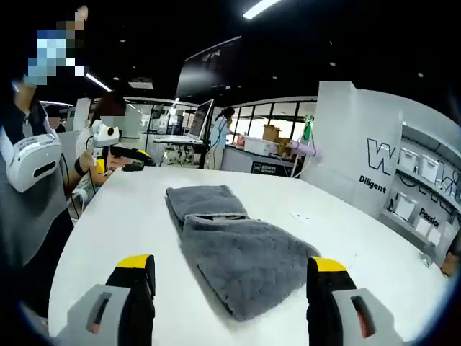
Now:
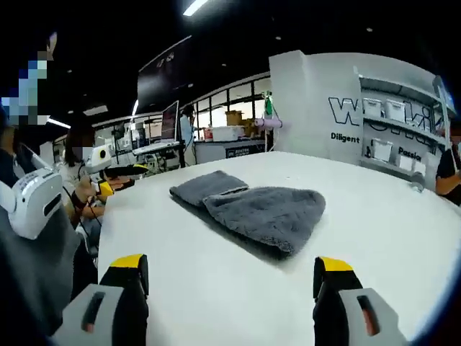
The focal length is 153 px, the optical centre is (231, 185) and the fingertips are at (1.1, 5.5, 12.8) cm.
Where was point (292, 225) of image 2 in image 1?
[262, 286]
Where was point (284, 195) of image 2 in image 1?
[277, 242]
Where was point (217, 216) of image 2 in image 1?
[187, 242]
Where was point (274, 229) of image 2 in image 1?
[237, 285]
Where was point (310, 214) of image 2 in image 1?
[293, 277]
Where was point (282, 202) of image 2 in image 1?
[271, 249]
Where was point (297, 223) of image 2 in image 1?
[270, 284]
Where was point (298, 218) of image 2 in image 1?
[275, 277]
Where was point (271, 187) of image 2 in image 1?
[269, 225]
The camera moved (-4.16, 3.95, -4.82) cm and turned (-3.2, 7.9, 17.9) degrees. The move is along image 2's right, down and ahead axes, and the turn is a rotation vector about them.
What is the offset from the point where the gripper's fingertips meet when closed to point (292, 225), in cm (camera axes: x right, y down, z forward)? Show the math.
Same point in image 1: (262, 286)
Lens distortion: too large to triangulate
Depth ≈ 20.4 cm
Right of the camera ≈ 8.9 cm
Down from the camera ≈ 5.8 cm
From the fingertips = (right, down, depth) - fingertips = (8.9, 5.8, 20.4) - (1.1, 5.5, 12.8) = (7.8, 0.3, 7.6) cm
Would closing now pinch that exact spot? no
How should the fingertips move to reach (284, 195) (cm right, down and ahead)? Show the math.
Same point in image 1: (277, 242)
Lens distortion: too large to triangulate
Depth ≈ 28.0 cm
Right of the camera ≈ 10.2 cm
Down from the camera ≈ 1.9 cm
From the fingertips = (right, down, depth) - fingertips = (10.2, 1.9, 28.0) - (1.1, 5.5, 12.8) = (9.1, -3.6, 15.2) cm
Would closing now pinch that exact spot? no
